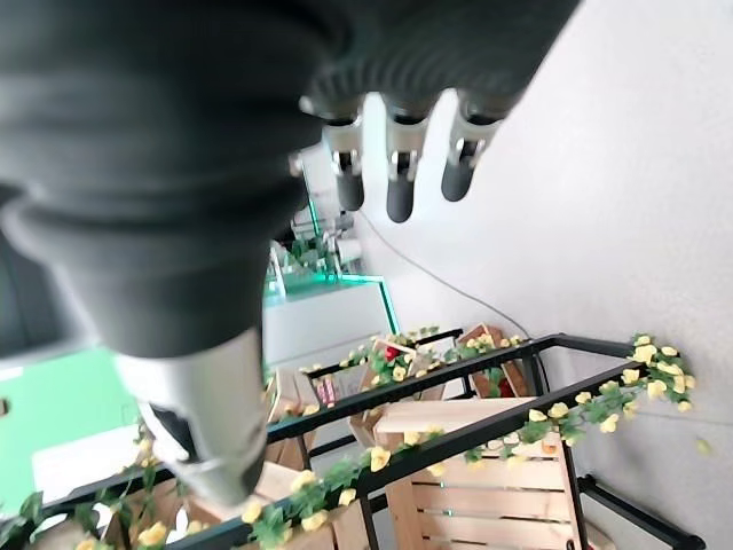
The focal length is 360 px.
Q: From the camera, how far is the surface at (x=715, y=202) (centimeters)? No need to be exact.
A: 73 centimeters
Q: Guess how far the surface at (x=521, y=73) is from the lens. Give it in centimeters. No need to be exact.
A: 8 centimeters
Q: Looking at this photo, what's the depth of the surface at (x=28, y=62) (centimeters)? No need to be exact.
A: 4 centimeters
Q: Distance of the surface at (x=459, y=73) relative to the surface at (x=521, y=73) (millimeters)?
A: 15 millimeters
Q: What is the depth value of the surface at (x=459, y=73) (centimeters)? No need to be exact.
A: 8 centimeters
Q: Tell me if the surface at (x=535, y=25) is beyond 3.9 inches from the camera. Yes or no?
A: no
